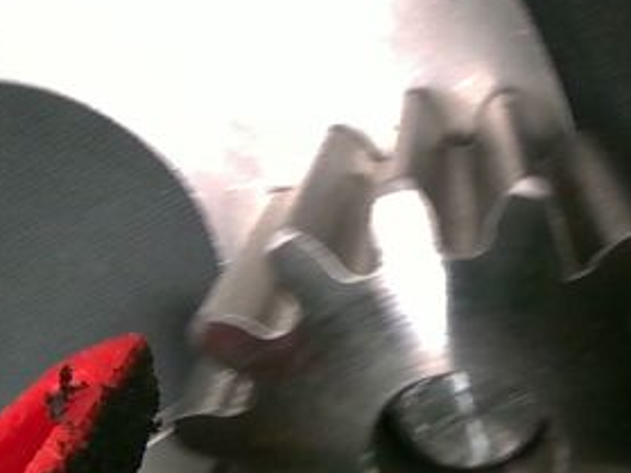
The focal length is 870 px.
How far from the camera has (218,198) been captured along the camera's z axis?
107 millimetres

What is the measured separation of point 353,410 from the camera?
80 millimetres

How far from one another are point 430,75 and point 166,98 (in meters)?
0.030

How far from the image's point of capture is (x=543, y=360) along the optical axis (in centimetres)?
7.6

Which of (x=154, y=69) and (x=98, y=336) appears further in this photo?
(x=98, y=336)

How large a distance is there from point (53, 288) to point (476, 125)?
0.060 metres

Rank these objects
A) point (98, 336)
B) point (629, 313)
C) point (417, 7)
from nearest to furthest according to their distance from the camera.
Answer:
point (629, 313)
point (417, 7)
point (98, 336)

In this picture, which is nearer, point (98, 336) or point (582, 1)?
point (582, 1)

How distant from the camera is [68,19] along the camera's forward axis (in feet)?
0.327

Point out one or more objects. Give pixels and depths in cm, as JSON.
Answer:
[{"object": "larger gear", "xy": [471, 401], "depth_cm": 8.1}]

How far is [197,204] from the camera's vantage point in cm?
11.1

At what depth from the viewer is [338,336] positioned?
78 millimetres

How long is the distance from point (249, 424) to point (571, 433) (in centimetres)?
2.9

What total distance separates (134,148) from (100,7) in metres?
0.018

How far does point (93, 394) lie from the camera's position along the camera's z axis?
3.53 inches

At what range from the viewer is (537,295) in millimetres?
73

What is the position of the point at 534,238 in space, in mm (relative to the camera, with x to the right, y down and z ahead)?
(18, 0, 71)

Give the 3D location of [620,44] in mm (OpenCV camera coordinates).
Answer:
(36, -22, 97)
